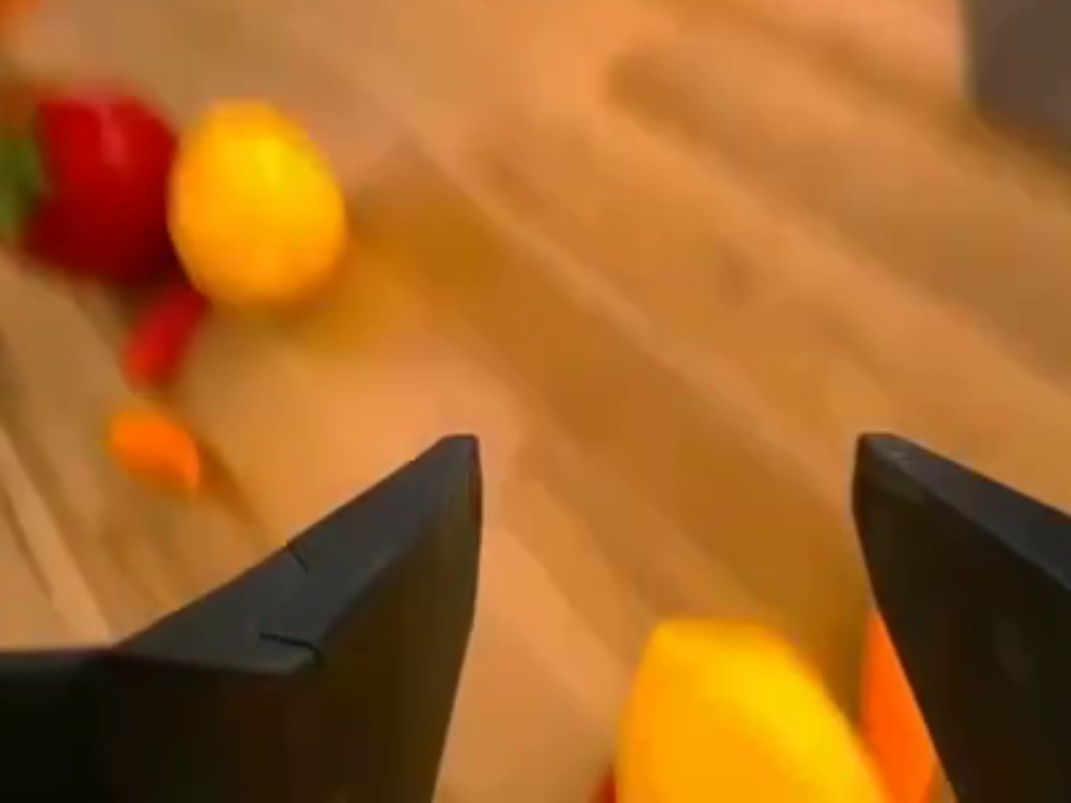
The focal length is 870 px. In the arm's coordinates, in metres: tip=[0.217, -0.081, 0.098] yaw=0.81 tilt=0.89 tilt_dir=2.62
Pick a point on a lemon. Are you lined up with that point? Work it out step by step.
Lemon: pixel (726, 710)
Spot straight below the gripper: (780, 618)
Offset right in the image ≈ -0.008 m
Offset up in the image ≈ -0.022 m
Image right, in the arm's axes = (cos(yaw), sin(yaw)) = (cos(0.81), sin(0.81)) = (0.689, 0.724)
Image up, in the arm's axes = (-sin(yaw), cos(yaw)) = (-0.724, 0.689)
Move = offset right · image right + offset up · image up = -0.008 · (0.689, 0.724) + (-0.022) · (-0.724, 0.689) = (0.010, -0.021) m
Target = tip + move = (0.217, -0.081) + (0.010, -0.021) = (0.227, -0.102) m
Distance to move = √(0.010² + (-0.021)²) = 0.023 m
Lined up (within 0.02 m)? 0.023 ≥ 0.02, so no
